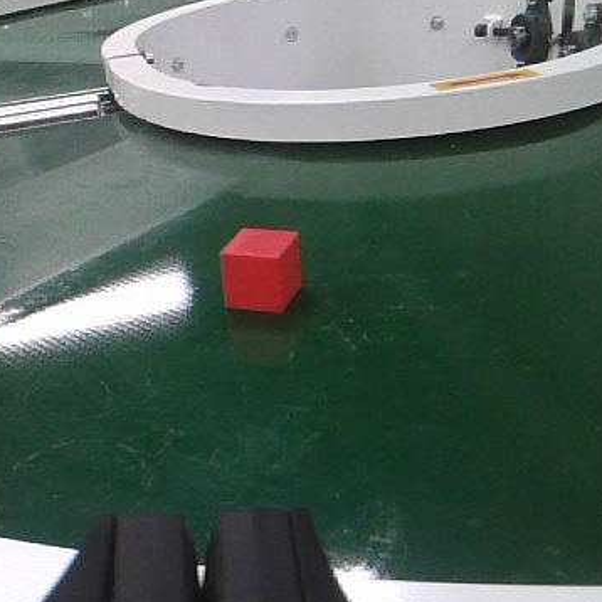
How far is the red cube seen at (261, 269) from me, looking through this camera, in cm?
About 45.3 cm.
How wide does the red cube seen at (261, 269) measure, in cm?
The red cube seen at (261, 269): about 4.9 cm.
